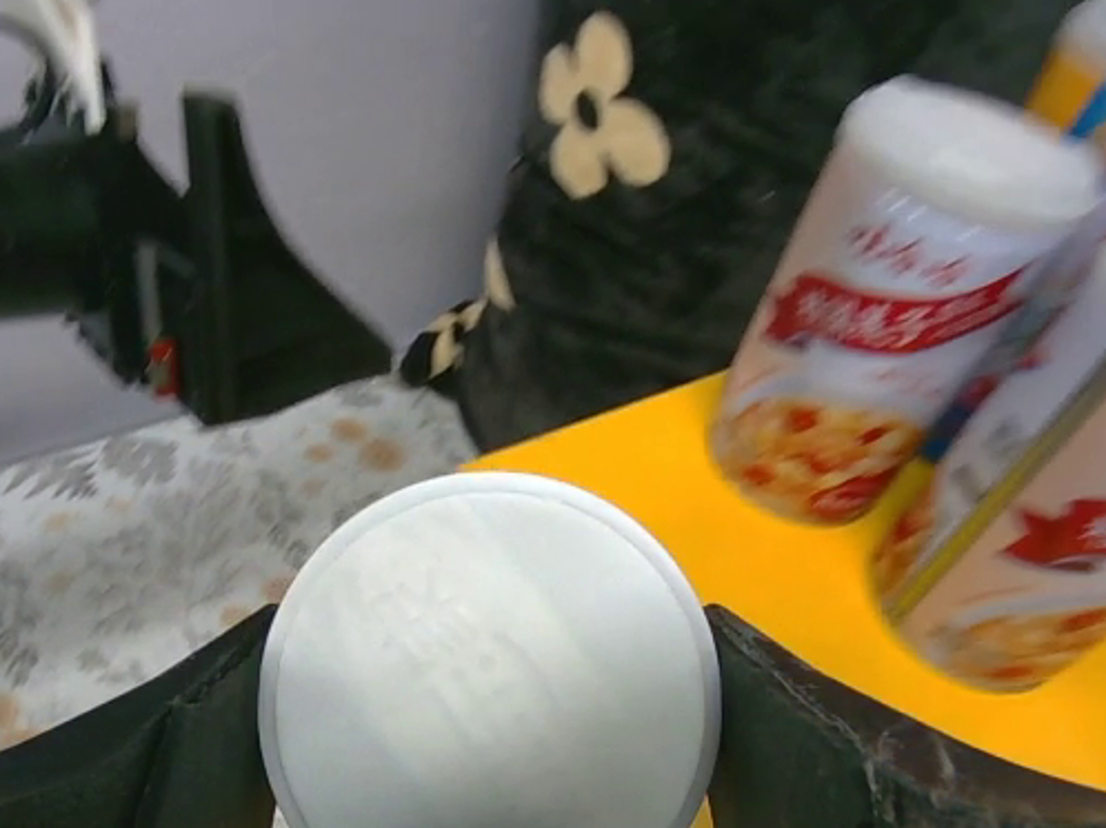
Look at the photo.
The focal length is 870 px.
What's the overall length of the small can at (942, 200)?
5.1 inches
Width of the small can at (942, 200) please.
2.3 inches
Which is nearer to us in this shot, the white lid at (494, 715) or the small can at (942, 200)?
The white lid
